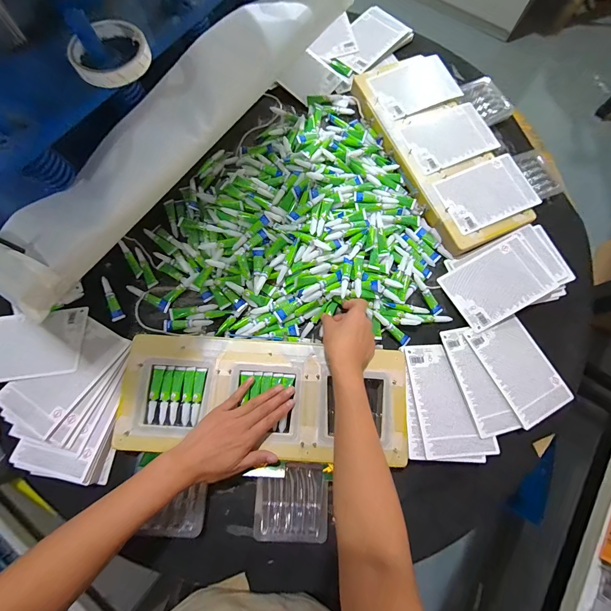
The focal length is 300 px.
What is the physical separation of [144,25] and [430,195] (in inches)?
19.34

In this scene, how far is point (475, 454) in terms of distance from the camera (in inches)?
17.74

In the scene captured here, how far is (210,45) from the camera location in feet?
1.385

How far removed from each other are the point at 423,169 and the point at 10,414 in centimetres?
79.0

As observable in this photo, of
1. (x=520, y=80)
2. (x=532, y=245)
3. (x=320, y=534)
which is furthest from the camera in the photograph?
(x=520, y=80)

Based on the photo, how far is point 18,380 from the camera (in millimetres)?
466

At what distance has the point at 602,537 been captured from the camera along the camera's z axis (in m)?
0.447

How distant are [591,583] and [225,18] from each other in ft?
3.123

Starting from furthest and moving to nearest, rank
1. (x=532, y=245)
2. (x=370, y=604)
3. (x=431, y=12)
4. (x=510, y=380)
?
(x=431, y=12) > (x=532, y=245) > (x=510, y=380) > (x=370, y=604)

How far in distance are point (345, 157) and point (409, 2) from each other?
225.2 cm

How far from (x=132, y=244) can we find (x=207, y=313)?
19.1cm

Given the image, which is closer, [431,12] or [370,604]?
[370,604]

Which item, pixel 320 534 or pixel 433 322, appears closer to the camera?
pixel 320 534

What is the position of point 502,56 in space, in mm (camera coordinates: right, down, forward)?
(1102, -1388, 1702)

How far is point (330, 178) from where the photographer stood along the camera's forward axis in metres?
0.563

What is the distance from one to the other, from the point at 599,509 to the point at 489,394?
0.782 feet

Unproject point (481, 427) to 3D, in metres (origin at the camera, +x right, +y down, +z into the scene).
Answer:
(0.265, 0.184, 0.460)

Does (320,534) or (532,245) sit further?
(532,245)

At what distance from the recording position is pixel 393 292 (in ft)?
1.727

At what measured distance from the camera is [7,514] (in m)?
0.579

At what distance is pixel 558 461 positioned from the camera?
1061 millimetres

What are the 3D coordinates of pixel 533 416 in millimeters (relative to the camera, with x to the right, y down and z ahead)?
(353, 173, 473)

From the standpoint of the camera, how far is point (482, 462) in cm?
44.9
